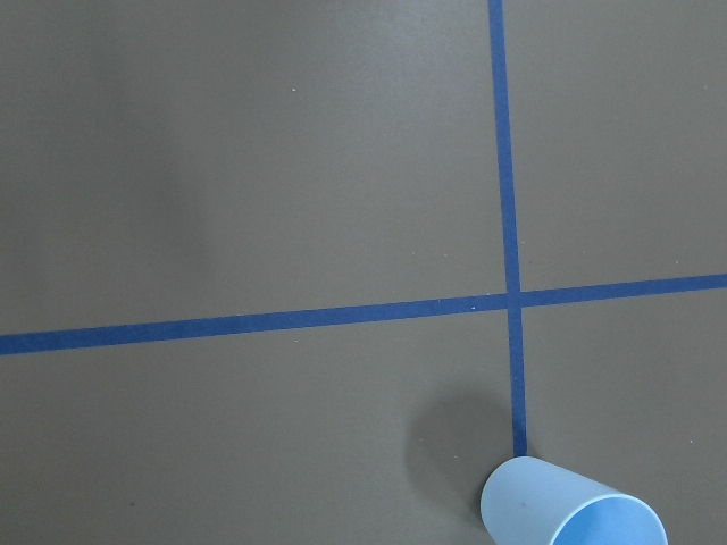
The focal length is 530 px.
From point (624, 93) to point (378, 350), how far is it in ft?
0.78

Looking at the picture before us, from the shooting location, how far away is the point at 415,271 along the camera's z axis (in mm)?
318

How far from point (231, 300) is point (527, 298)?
18.5cm

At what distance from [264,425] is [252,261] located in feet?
0.30

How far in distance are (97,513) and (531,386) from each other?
263mm

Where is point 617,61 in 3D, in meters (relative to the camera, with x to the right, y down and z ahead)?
(0.169, -0.142, 0.350)

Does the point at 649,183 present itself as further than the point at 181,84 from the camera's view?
Yes

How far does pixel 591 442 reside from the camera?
35.6cm

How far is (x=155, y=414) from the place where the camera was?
0.28 meters

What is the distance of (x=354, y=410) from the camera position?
1.023 feet

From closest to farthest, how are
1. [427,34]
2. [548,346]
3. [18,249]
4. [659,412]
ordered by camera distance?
[18,249] < [427,34] < [548,346] < [659,412]

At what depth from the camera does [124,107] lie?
10.76 inches

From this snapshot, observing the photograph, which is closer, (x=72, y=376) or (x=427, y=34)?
(x=72, y=376)

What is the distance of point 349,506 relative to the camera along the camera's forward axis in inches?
12.34

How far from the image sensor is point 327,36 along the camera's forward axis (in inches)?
11.79

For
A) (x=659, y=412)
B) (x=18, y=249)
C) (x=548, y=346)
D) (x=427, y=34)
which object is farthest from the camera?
(x=659, y=412)

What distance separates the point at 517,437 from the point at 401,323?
0.364 feet

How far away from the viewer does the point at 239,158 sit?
0.949 feet

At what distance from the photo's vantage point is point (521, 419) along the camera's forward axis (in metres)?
0.34

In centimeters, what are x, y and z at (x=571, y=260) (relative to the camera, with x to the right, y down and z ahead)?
(13.7, -0.9, 34.7)

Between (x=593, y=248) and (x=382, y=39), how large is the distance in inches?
7.51

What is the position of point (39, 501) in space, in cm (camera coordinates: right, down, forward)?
(-16.7, 11.7, 27.0)

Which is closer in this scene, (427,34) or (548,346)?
(427,34)
